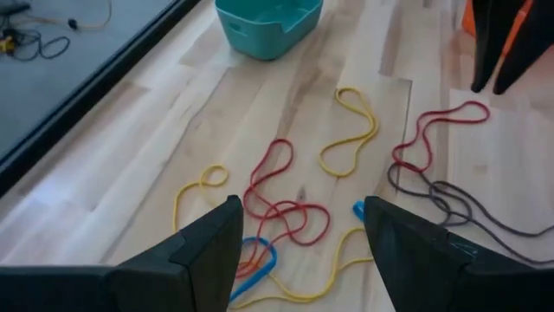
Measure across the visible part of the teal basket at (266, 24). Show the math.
Real size: about 12.7 cm
Opposite edges: (224, 29), (312, 29)
Apparent size = 312 - 224 = 88 px
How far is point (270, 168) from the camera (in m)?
0.282
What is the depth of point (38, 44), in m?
1.977
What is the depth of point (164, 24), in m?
0.421
